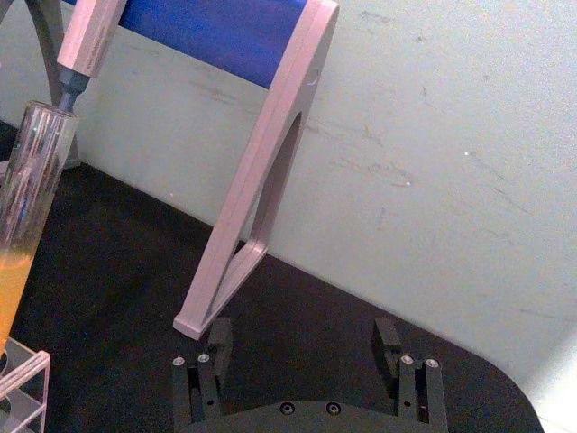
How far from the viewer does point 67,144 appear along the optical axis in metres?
0.148

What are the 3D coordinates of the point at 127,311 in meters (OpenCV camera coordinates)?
(-0.133, 0.079, 0.295)

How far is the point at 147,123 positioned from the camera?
44.1 cm

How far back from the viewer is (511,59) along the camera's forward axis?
1.047 feet

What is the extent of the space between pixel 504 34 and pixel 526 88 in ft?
0.173

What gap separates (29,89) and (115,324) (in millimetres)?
391

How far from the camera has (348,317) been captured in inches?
15.30

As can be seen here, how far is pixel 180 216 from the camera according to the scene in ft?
1.471

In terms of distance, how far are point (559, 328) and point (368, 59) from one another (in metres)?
0.356

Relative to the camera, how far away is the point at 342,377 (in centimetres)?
31.3

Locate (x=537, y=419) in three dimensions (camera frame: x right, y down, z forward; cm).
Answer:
(25.2, 20.3, 35.4)

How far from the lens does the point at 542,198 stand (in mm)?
350

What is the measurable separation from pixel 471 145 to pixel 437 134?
1.33 inches

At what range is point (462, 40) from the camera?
0.324m

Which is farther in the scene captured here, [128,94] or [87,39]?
[128,94]

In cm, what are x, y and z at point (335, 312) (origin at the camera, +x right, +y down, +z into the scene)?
(5.4, 10.5, 39.1)

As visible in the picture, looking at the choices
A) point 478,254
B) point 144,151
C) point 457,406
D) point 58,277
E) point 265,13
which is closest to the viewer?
point 265,13

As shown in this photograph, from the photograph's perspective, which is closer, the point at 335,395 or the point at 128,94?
the point at 335,395

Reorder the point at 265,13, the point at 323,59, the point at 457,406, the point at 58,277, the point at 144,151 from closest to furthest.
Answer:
the point at 265,13 < the point at 323,59 < the point at 58,277 < the point at 457,406 < the point at 144,151

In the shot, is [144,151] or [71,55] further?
[144,151]

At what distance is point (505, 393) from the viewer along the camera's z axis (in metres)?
0.370

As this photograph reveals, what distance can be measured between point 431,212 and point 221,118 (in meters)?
0.259

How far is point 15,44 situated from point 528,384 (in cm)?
77.0
